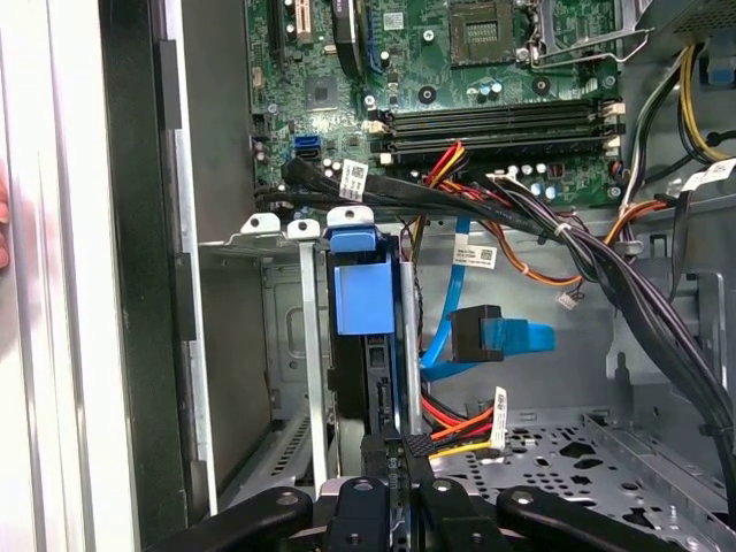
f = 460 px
Say the depth of the point at <583, 533>. Measure in m. Digits only. 0.093
How far off is the disk at <362, 297> from whoever took this picture, in m? Digits only. 0.172
Compute the depth of the black plug at <404, 441> in camera coordinates. Measure in m. Digits only. 0.156
I want to know how far the disk at <362, 297> is from the black plug at <404, 441>. Measure in m. Digits only. 0.053
What's the camera depth reading for the green motherboard at <460, 104>, in m? Digits only. 0.303
Tell me the distance from the viewpoint to the point at <493, 282>. Measure in m. Digits only. 0.323
Can you measure the point at <583, 533> to the point at <396, 330>, in m? Digits only. 0.099
